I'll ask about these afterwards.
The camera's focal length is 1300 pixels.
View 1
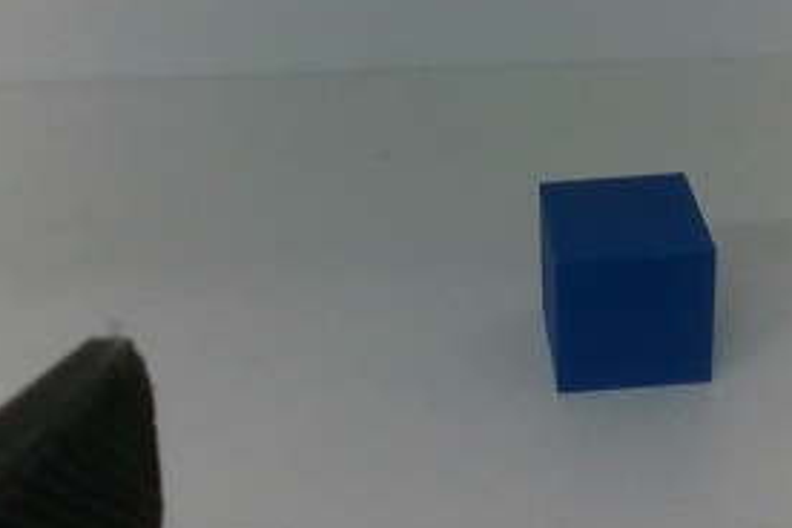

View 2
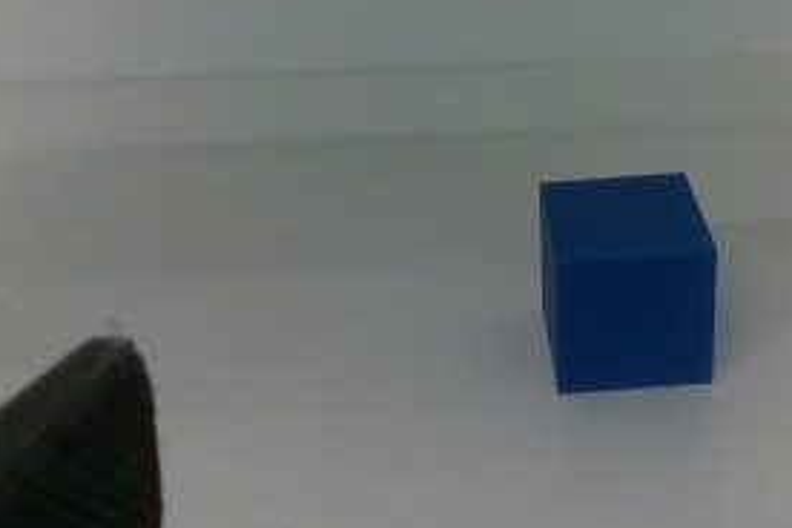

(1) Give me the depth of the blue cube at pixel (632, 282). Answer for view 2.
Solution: 39.5 centimeters.
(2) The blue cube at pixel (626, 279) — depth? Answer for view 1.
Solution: 39.3 centimeters.
